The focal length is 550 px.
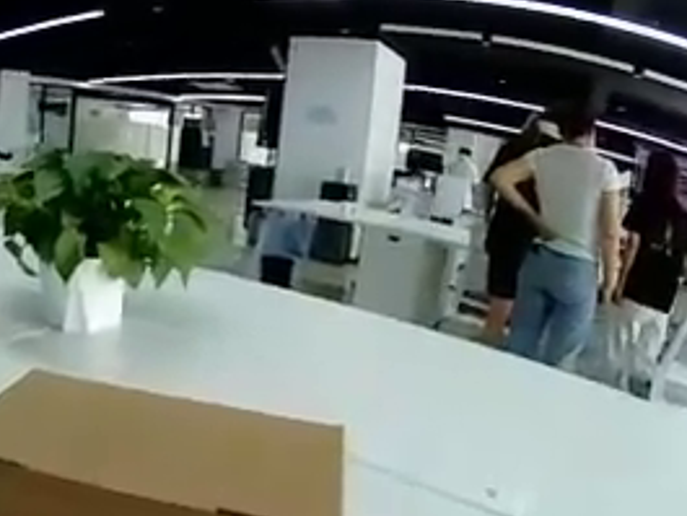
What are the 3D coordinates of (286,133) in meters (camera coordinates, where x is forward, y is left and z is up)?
(6.050, 0.590, 1.403)

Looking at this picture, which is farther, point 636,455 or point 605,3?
point 605,3

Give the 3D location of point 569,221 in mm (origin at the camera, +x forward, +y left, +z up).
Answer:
(2312, -1014, 192)

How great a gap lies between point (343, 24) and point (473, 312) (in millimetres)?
3722

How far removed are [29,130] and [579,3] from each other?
19.394 feet

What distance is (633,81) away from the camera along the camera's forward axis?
5400mm

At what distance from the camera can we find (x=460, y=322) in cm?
344.9

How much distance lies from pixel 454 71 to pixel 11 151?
543.2cm

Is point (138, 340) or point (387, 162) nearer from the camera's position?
point (138, 340)

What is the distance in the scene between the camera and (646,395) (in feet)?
7.488

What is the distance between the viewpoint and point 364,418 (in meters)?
0.695

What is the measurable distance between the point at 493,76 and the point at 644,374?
4933 mm

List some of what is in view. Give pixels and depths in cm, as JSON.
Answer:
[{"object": "shoe box", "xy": [146, 488], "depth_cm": 31.5}]

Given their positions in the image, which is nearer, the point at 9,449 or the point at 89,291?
the point at 9,449

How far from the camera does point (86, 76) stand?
19.349ft

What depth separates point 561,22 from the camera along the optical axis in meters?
4.593

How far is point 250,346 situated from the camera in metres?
0.888

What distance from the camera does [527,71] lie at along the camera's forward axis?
627.1 centimetres
